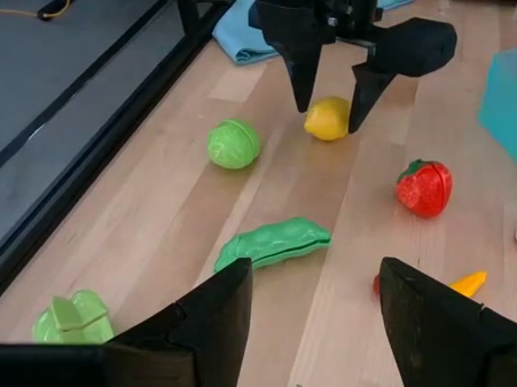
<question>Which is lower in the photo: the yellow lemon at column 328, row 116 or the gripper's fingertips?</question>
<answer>The gripper's fingertips</answer>
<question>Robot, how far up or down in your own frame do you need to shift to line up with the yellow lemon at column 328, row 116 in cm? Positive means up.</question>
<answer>+1.8</answer>
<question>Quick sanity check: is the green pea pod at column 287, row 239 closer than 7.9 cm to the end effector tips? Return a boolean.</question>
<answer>False</answer>
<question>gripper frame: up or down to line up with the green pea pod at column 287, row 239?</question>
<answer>down</answer>
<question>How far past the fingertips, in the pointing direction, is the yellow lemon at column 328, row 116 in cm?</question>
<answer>27.8</answer>
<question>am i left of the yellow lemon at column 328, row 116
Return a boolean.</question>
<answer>True</answer>
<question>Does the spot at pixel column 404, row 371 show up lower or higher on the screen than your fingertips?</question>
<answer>Lower</answer>
